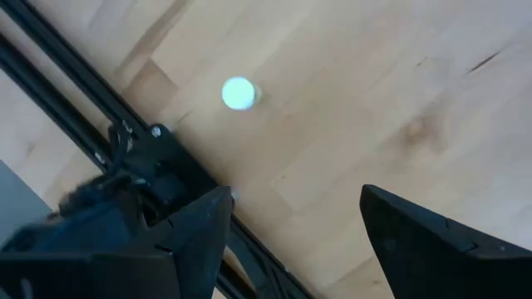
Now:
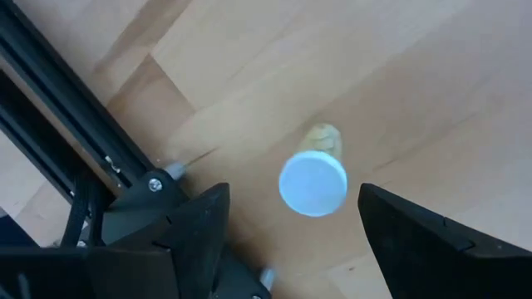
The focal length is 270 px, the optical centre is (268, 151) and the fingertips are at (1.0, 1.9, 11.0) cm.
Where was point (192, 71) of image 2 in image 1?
[175, 66]
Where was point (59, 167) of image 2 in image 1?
[90, 135]
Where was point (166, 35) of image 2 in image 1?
[160, 45]
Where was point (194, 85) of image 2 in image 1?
[177, 74]
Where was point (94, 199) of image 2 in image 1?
[117, 153]
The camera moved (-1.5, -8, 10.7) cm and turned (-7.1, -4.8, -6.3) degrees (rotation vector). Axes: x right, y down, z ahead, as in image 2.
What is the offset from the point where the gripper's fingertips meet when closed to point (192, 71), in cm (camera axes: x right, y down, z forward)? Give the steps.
In image 1: (175, 66)
Lens distortion: small
With the camera's turn undone = (175, 66) rotated by (7.1, 4.8, 6.3) degrees = (208, 21)
Shift in y = 21 - 71 = -50 px
Pixels from centre = 21 - 151 = -130 px
Depth = (focal length * move down - pixels from centre * move ahead) / shift = (270 * (-8) - (-130) * 10.7) / (-50) = (-2160 - (-1391)) / (-50) = -769 / (-50) = 15.4 cm
Right of the camera = (x - centre x) * depth / focal length = (192 - 268) * 15.4 / 270 = -4.3 cm
Down from the camera = (y - centre y) * depth / focal length = (71 - 151) * 15.4 / 270 = -4.6 cm
From the fingertips = (right, down, depth) - fingertips = (-4.3, -4.6, 15.4) - (1.0, 1.9, 11.0) = (-5.3, -6.5, 4.4) cm
Would the fingertips close on that exact spot? no
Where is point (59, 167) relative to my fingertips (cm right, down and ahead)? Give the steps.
In image 1: (90, 135)
Lens distortion: small
With the camera's turn undone = (90, 135) rotated by (7.1, 4.8, 6.3) degrees = (122, 85)
Shift in y = 85 - 167 = -82 px
Pixels from centre = 85 - 151 = -66 px
Depth = (focal length * move down - pixels from centre * move ahead) / shift = (270 * (-8) - (-66) * 10.7) / (-82) = (-2160 - (-706.2)) / (-82) = -1453.8 / (-82) = 17.7 cm
Right of the camera ≈ -13.9 cm
Down from the camera ≈ 1.0 cm
From the fingertips = (right, down, depth) - fingertips = (-13.9, 1.0, 17.7) - (1.0, 1.9, 11.0) = (-14.9, -0.9, 6.7) cm
Would the fingertips close on that exact spot? no
